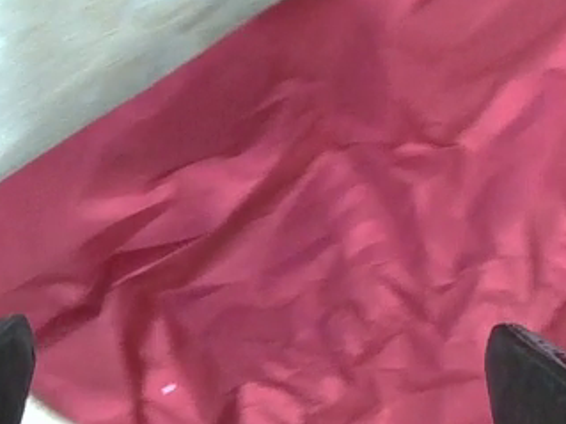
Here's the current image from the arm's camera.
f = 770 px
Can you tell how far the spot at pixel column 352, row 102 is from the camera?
20.0 cm
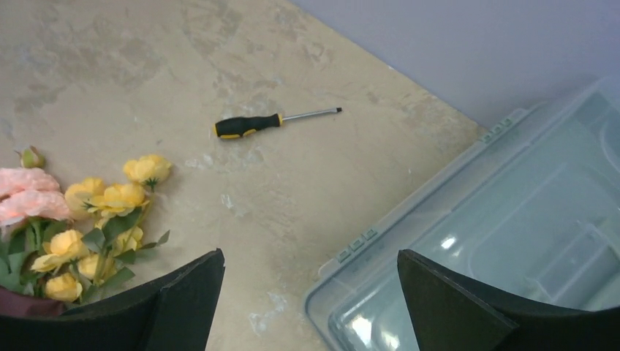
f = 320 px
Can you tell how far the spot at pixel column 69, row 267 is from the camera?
39.4 cm
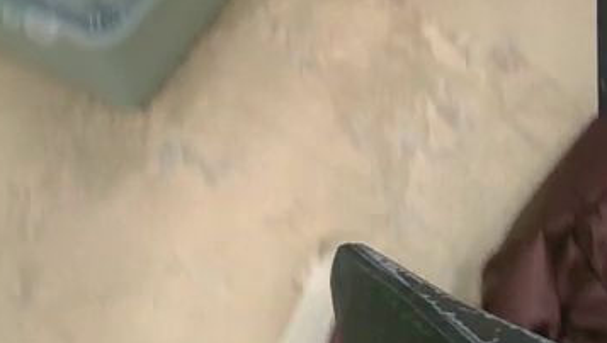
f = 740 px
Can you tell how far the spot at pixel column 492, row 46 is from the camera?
57.7 cm
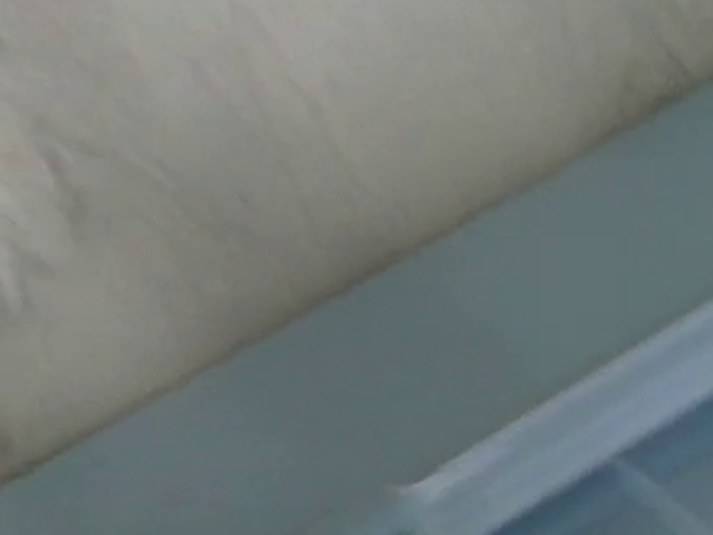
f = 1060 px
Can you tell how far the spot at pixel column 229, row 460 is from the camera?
23.8 cm
